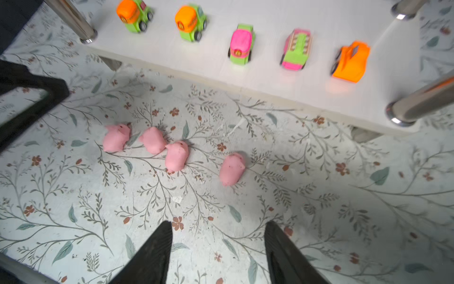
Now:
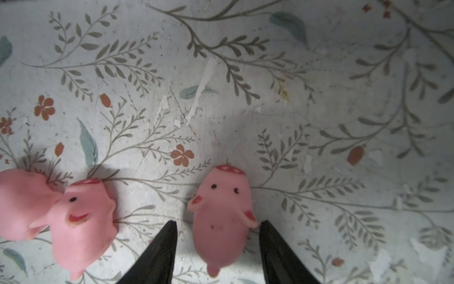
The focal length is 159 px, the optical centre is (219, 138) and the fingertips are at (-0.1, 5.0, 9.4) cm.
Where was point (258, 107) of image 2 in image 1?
[255, 139]
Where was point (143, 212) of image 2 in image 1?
[197, 163]
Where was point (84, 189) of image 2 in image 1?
[183, 143]
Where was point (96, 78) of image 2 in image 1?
[199, 109]
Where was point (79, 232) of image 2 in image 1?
[179, 155]
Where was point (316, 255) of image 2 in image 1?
[263, 203]
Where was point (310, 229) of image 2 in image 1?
[263, 191]
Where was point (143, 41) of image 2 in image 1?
[221, 104]
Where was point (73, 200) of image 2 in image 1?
[181, 143]
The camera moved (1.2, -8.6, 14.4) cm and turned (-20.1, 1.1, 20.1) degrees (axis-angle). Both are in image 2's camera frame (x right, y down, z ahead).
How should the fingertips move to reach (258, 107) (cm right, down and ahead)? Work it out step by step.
In image 1: (255, 139)
Lens distortion: small
Without the rotation = (255, 139) rotated by (20.1, -1.1, -20.1) degrees = (242, 69)
Disparity in y = 69 - 107 = -38 px
Pixels from centre = 69 - 138 = -69 px
Depth = (focal length * move down - pixels from centre * move ahead) / disparity = (159 * (-8.6) - (-69) * 14.4) / (-38) = (-1367.4 - (-993.6)) / (-38) = -373.8 / (-38) = 9.8 cm
Right of the camera = (x - centre x) * depth / focal length = (258 - 219) * 9.8 / 159 = 2.4 cm
Down from the camera = (y - centre y) * depth / focal length = (107 - 138) * 9.8 / 159 = -1.9 cm
From the fingertips = (right, down, depth) - fingertips = (2.4, -1.9, 9.8) - (-0.1, 5.0, 9.4) = (2.5, -6.9, 0.4) cm
Between the fingers? no
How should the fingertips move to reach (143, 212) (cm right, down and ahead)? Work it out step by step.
In image 1: (197, 163)
Lens distortion: small
Without the rotation = (197, 163) rotated by (20.1, -1.1, -20.1) degrees = (194, 114)
Disparity in y = 114 - 212 = -98 px
Pixels from centre = 114 - 138 = -24 px
Depth = (focal length * move down - pixels from centre * move ahead) / disparity = (159 * (-8.6) - (-24) * 14.4) / (-98) = (-1367.4 - (-345.6)) / (-98) = -1021.8 / (-98) = 10.4 cm
Right of the camera ~ -4.9 cm
Down from the camera ~ 4.5 cm
From the fingertips = (right, down, depth) - fingertips = (-4.9, 4.5, 10.4) - (-0.1, 5.0, 9.4) = (-4.8, -0.5, 1.0) cm
Between the fingers? maybe
